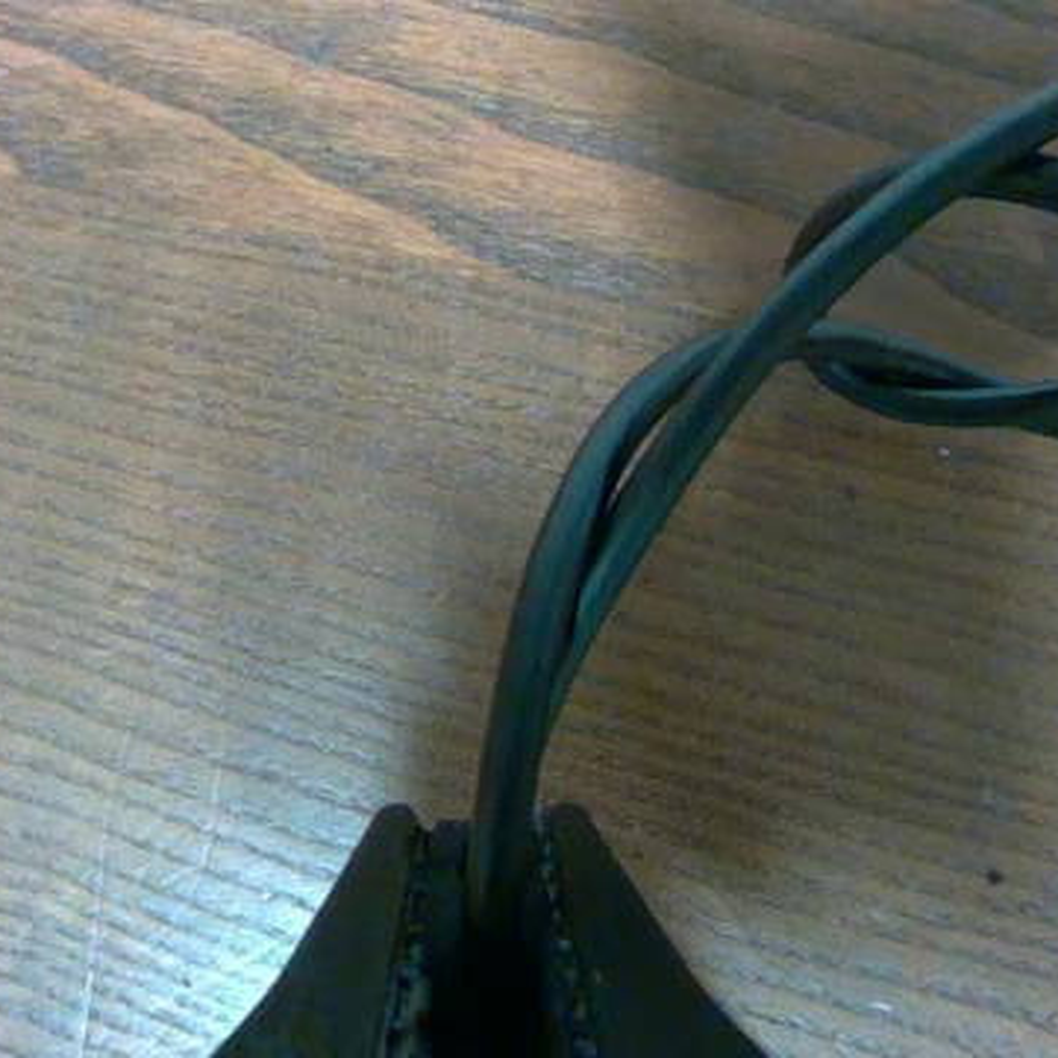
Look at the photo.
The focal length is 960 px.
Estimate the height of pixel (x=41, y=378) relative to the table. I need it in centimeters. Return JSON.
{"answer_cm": 0.0}
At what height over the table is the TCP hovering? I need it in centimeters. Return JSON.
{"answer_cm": 3.0}
